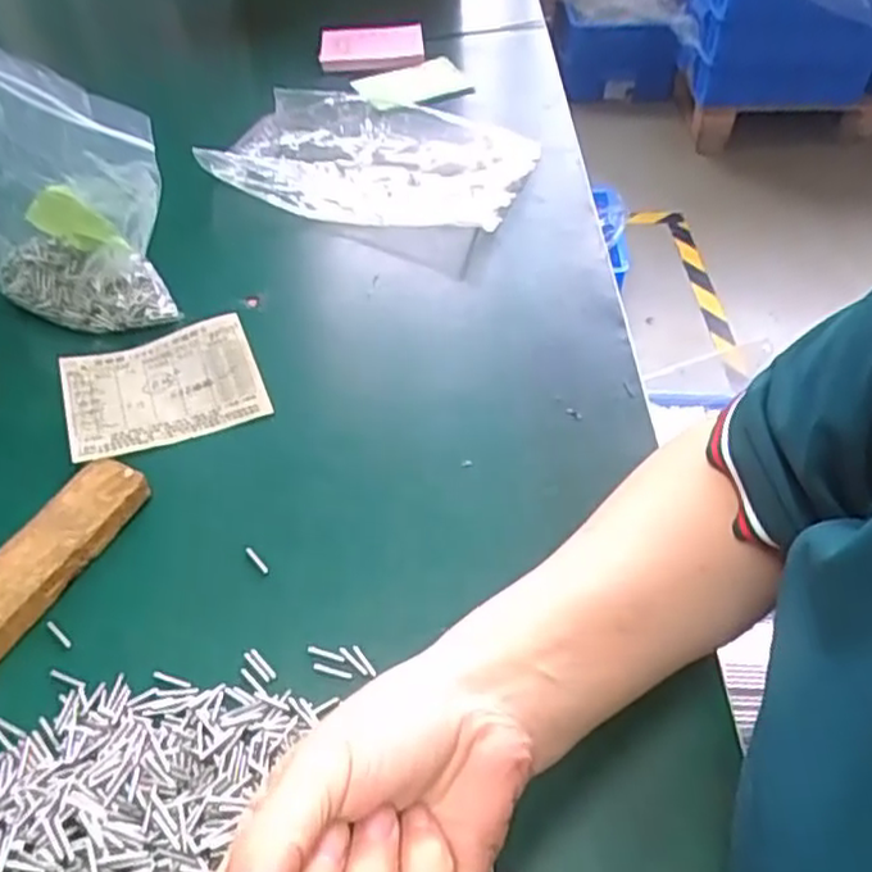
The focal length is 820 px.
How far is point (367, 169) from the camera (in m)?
0.614
